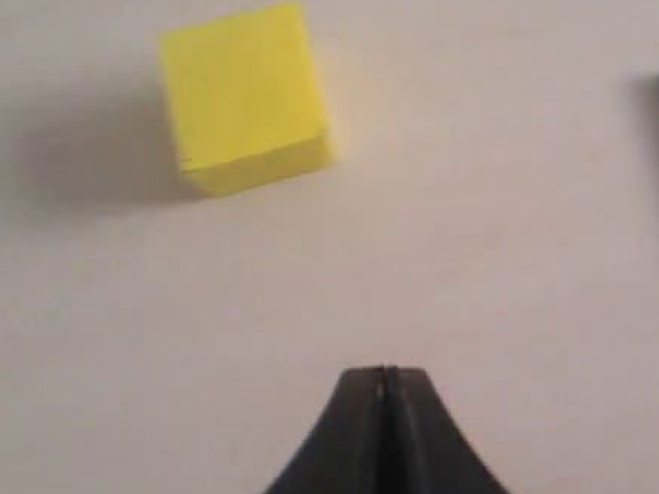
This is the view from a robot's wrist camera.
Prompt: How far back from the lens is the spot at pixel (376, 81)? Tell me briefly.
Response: 364 mm or so.

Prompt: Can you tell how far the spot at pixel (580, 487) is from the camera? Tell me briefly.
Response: 337 mm.

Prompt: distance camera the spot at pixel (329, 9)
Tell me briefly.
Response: Estimated at 370 mm.

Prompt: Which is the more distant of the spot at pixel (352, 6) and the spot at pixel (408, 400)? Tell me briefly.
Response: The spot at pixel (352, 6), I'd say.

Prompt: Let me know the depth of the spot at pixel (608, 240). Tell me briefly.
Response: Maybe 346 mm.

